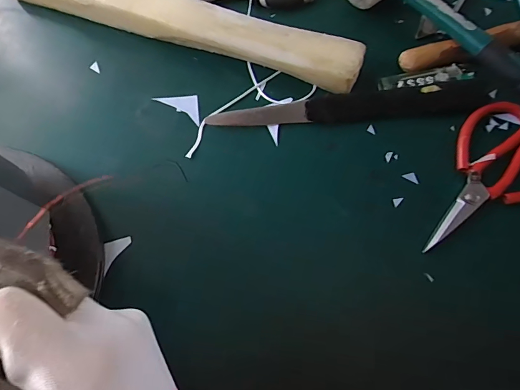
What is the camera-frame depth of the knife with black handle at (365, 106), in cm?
32.5
